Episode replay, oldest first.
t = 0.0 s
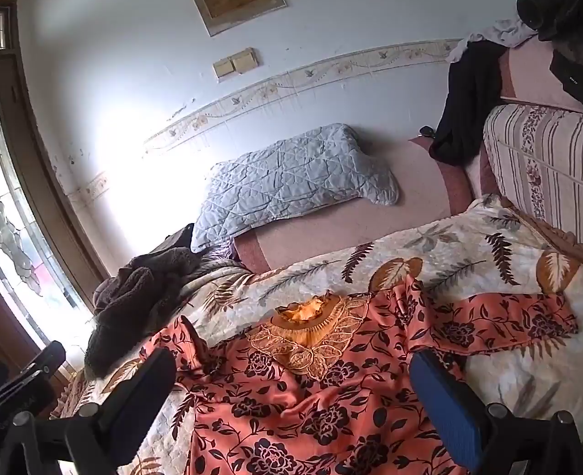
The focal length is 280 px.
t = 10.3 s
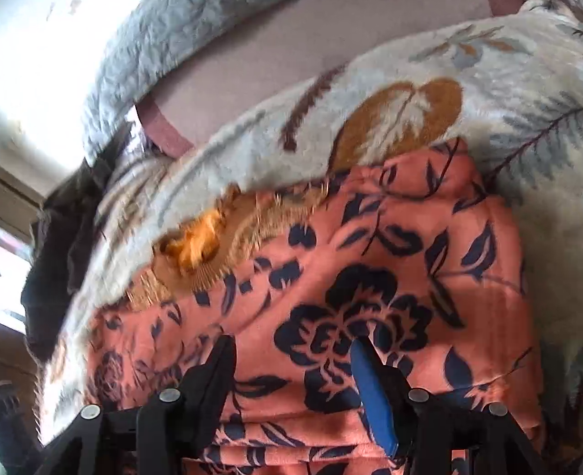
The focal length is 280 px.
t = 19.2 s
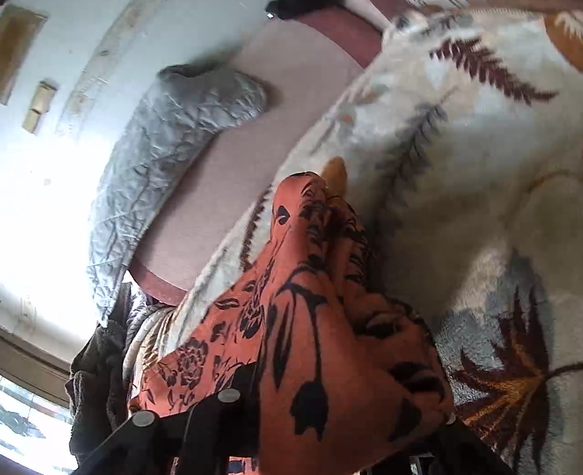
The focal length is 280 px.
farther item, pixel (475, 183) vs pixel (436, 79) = pixel (436, 79)
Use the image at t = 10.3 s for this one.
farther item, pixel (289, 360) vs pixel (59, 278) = pixel (59, 278)
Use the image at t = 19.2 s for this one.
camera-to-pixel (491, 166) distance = 15 centimetres
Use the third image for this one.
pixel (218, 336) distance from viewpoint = 25 centimetres
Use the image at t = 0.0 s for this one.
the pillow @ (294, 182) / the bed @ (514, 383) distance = 71 centimetres
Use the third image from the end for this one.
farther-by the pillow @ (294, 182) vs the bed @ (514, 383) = 53 centimetres
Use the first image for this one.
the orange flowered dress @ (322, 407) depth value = 36 centimetres
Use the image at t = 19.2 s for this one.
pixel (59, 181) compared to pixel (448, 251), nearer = pixel (448, 251)
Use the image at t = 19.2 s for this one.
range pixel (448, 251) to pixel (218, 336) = 21 centimetres
